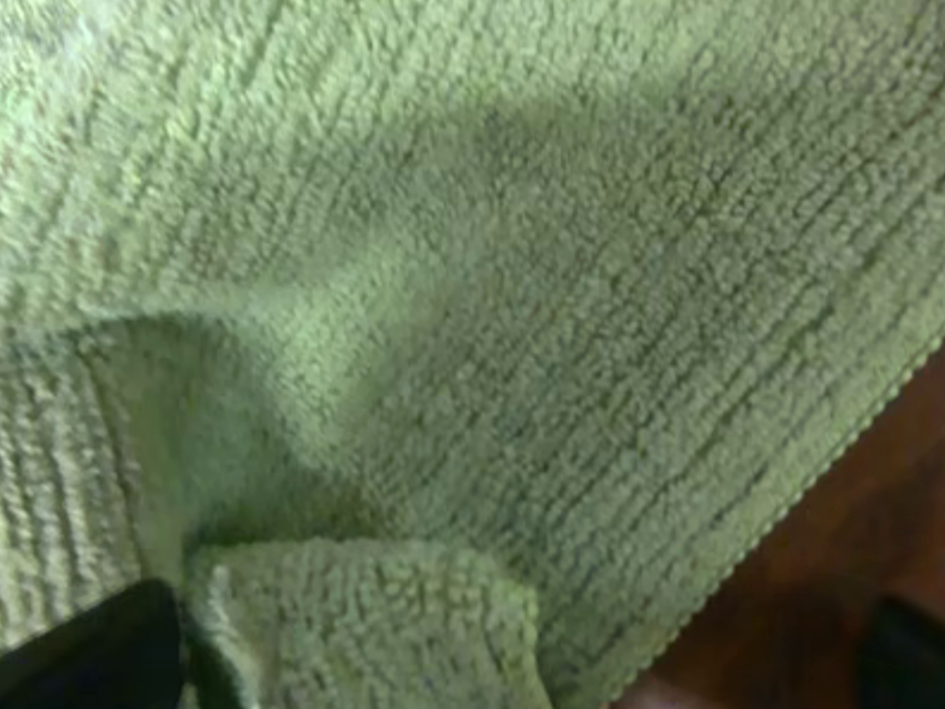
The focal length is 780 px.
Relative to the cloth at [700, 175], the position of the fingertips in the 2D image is lower.
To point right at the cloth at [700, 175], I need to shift 1.0 in to the right and 2.0 in up.
